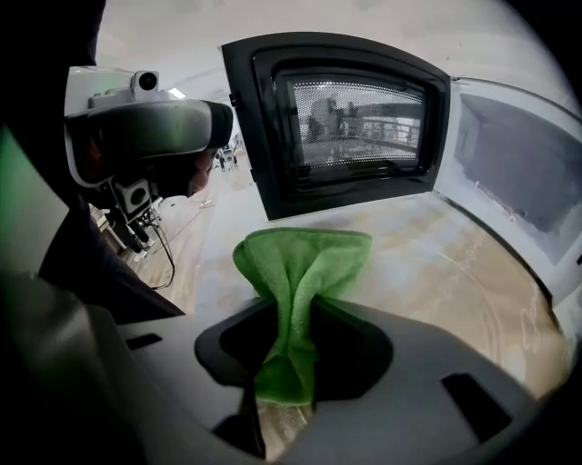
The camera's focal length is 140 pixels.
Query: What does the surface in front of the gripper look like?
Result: A beige and grey marbled tabletop
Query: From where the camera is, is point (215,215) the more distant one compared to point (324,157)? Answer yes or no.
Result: yes
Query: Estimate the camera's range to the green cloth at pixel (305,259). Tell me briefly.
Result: About 10.8 centimeters from the camera.
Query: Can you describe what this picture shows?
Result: A gripper holds a green cloth over a marbled surface, with an open microwave-style door behind it and another camera-equipped device on the left.
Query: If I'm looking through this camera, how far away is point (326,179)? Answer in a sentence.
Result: Point (326,179) sits about 19.3 centimeters away.
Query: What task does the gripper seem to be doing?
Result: Wiping a surface with a cloth
